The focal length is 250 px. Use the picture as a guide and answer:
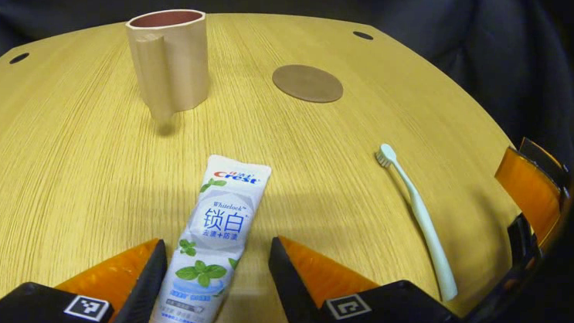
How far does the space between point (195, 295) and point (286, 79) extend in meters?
0.265

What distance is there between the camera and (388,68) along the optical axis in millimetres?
389

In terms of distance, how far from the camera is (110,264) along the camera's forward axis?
0.088 m

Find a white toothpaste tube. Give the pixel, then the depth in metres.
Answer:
(212, 246), 0.126 metres

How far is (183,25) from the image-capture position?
156 mm

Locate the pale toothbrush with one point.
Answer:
(429, 230)

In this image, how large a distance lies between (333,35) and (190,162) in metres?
0.440

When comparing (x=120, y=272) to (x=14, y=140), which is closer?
(x=120, y=272)

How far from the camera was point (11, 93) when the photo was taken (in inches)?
6.80

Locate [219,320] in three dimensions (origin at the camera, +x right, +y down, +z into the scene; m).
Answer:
(-0.030, 0.105, 0.112)

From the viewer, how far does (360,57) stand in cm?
39.1

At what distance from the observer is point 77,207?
12.7 cm

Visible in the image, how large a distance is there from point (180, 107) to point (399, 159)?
0.732 ft

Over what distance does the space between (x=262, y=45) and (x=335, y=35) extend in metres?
0.203

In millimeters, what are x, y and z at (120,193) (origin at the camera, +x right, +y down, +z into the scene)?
(-117, 29, 146)

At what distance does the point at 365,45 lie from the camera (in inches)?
17.79

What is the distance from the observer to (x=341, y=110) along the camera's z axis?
0.871 ft

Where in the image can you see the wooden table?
(39, 171)

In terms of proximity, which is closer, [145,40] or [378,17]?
[145,40]

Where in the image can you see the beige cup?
(168,60)

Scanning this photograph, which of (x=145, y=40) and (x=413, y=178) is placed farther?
(x=413, y=178)

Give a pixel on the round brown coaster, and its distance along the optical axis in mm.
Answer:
(307, 83), 288 mm
